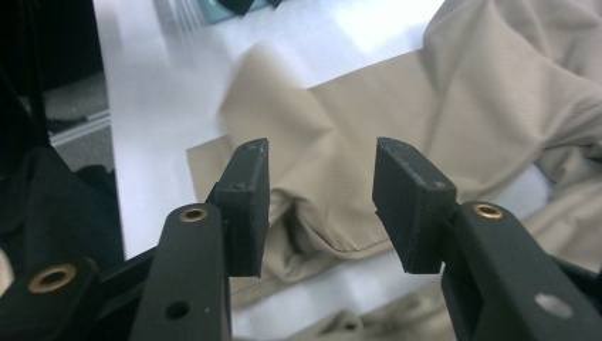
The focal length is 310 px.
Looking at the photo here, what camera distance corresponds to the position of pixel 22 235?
20.3cm

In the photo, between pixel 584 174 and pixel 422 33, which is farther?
pixel 422 33

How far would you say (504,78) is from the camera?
17.9 cm

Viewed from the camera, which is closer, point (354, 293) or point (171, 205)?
point (354, 293)

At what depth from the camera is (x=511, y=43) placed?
0.190 meters

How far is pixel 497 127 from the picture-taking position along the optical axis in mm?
176

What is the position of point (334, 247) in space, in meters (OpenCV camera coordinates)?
(0.017, 0.040, 0.159)

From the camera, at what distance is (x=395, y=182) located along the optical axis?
0.285 feet

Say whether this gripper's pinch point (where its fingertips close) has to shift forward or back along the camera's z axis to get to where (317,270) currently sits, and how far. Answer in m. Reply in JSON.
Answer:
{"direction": "forward", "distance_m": 0.046}

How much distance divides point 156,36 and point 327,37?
16.3cm

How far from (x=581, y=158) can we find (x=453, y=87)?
7.9 cm

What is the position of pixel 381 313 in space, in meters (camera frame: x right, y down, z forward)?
(0.038, 0.067, 0.145)

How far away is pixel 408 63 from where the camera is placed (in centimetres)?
23.3

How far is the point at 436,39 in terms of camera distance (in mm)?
224

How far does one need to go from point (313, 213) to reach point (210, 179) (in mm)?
75

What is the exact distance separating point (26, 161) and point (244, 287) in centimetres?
21.2

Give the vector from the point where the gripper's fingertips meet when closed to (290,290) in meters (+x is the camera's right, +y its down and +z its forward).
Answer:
(-0.014, 0.054, 0.042)

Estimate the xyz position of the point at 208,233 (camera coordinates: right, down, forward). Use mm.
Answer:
(-19, 13, 65)

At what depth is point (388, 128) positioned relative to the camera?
203 mm

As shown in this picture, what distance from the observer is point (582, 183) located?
16.8cm

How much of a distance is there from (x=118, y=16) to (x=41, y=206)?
8.53 inches

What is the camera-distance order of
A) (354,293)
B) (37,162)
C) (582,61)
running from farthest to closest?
(37,162), (582,61), (354,293)

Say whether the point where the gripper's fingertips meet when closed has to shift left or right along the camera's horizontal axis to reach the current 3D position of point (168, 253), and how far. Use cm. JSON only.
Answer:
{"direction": "left", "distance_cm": 3.4}

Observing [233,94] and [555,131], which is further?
[233,94]

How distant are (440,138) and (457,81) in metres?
0.042

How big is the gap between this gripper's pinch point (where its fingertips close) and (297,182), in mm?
53

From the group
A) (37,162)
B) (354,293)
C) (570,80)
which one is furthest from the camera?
(37,162)
